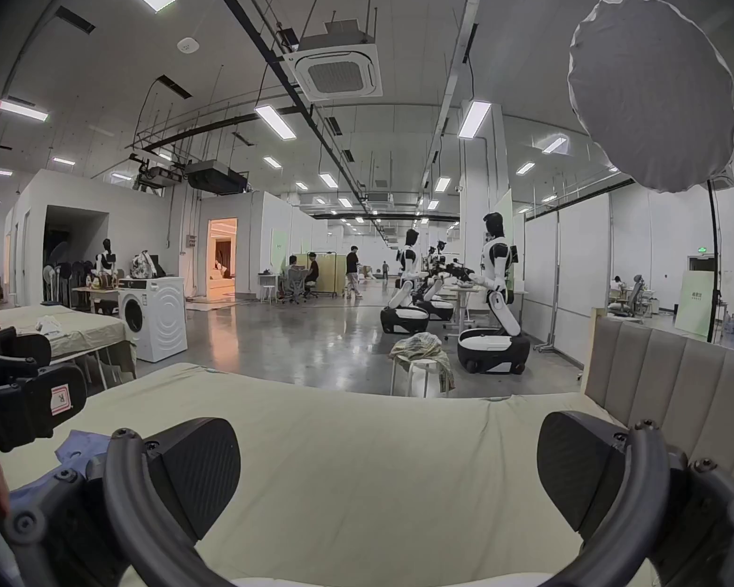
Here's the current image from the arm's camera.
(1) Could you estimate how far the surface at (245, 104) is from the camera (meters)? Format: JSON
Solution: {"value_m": 5.06}
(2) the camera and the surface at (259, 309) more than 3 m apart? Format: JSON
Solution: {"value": true}
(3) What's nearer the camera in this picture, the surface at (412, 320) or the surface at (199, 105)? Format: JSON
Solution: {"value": "surface at (412, 320)"}
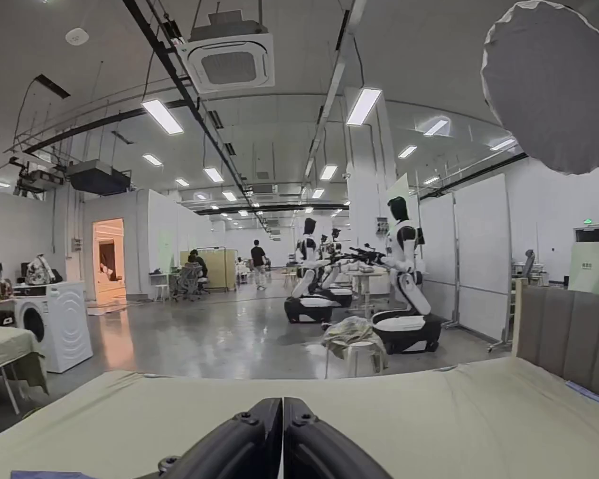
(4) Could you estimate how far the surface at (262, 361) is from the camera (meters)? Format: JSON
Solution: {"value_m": 2.44}
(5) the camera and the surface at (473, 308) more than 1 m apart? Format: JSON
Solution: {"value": true}
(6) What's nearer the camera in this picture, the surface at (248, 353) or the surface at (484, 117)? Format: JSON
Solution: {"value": "surface at (248, 353)"}
